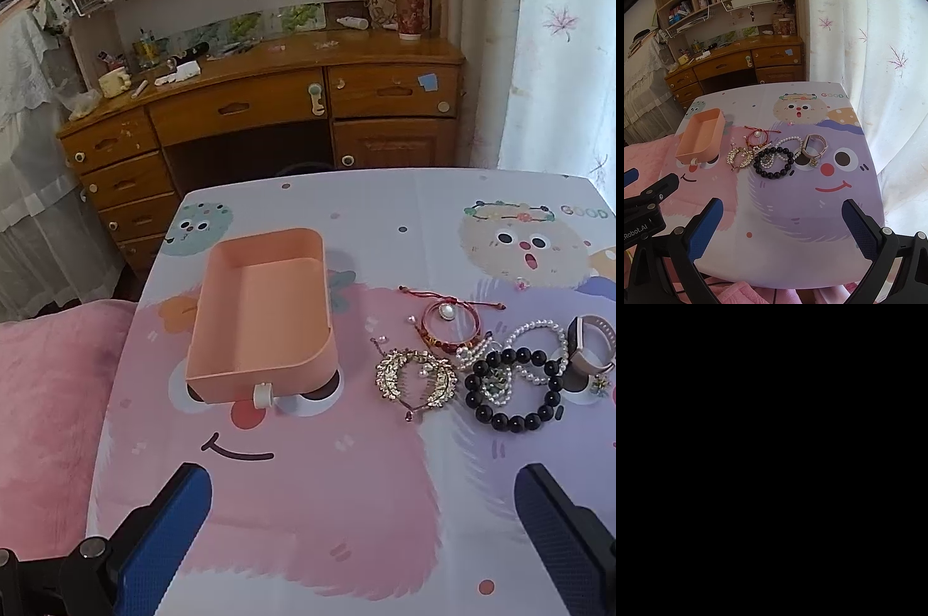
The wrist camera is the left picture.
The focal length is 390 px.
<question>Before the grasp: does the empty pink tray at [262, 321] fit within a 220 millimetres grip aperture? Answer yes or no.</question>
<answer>Yes.</answer>
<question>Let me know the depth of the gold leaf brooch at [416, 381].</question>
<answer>350 millimetres.</answer>
